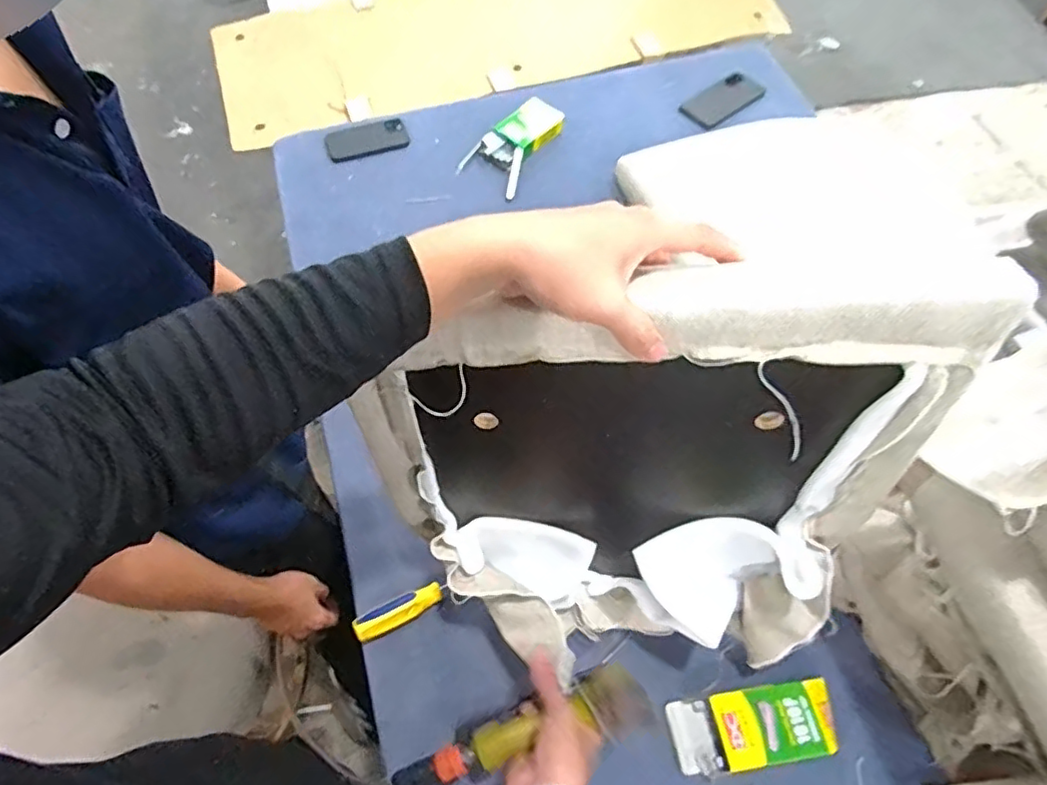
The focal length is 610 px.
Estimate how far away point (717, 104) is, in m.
1.149
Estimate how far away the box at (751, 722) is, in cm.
68.0
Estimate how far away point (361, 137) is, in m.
1.121
